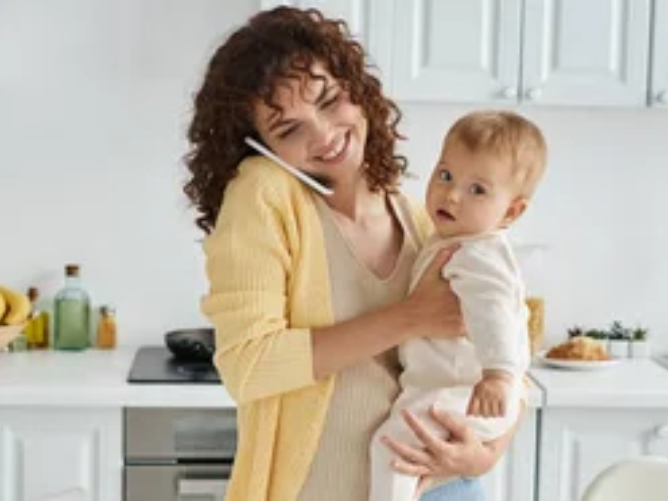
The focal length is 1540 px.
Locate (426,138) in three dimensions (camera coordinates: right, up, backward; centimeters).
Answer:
(21, 26, -352)

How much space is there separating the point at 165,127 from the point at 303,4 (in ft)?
1.79

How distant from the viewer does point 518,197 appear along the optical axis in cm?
178

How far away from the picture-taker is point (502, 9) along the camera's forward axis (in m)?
3.16

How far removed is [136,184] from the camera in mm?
3541

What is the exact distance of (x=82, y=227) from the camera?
355 centimetres

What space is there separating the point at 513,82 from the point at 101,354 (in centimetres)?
108

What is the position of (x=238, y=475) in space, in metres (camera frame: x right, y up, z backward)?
(-0.11, -0.26, -1.77)

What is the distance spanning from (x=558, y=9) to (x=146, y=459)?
124cm

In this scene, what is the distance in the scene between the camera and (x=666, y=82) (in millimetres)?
3201

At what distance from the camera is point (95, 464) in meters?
3.04

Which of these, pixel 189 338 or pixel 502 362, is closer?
pixel 502 362

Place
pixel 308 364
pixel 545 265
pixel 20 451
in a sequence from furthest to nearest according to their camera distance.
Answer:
pixel 545 265, pixel 20 451, pixel 308 364

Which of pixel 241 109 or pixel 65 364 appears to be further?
pixel 65 364

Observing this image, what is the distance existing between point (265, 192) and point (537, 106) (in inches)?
74.5

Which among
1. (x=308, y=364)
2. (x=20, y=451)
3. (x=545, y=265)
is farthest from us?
(x=545, y=265)

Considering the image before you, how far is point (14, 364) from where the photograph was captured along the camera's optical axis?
10.7 feet

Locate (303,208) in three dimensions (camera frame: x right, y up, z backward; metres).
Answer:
(-0.03, 0.05, -1.69)

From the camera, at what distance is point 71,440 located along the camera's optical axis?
9.94ft

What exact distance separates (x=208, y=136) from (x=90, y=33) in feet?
6.11

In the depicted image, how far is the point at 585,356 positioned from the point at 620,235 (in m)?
0.45

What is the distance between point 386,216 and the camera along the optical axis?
180cm
